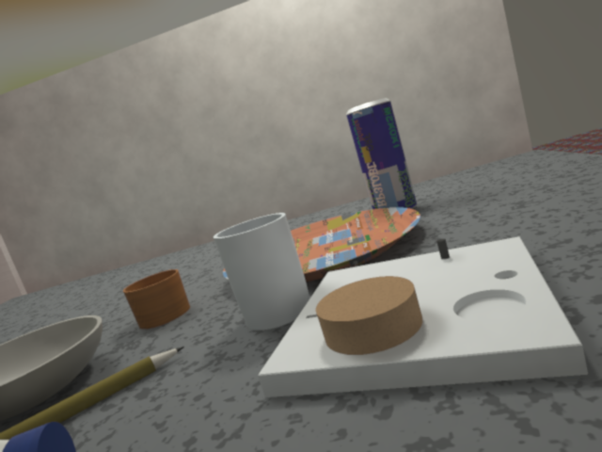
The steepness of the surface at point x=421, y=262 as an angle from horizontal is 0 deg.
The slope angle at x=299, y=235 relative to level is 30 deg.
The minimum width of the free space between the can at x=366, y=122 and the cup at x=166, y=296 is 24 cm.
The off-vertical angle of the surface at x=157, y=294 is 2 deg.
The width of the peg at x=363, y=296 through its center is 5 cm.
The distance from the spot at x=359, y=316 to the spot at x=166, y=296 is 23 cm.
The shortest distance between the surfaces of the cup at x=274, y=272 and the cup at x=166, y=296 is 8 cm.
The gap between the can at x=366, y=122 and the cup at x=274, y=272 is 21 cm.
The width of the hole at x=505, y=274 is 1 cm.
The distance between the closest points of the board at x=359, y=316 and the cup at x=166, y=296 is 14 cm.
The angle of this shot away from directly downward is 80 deg.
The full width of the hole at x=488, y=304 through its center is 3 cm.
